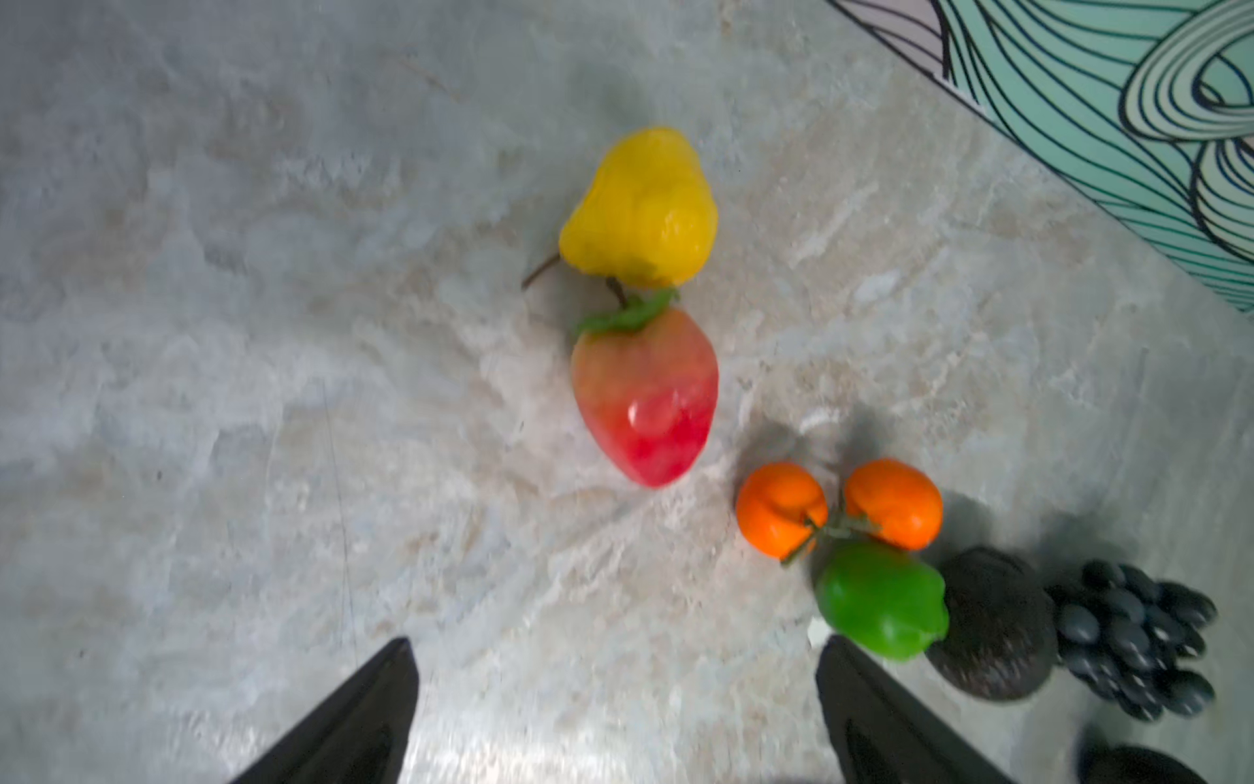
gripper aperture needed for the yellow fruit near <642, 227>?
5.1 cm

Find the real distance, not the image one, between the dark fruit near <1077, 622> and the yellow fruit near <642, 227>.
31.9 cm

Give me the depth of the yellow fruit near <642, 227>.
15.7 cm

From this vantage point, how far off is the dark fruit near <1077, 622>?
24.7 cm

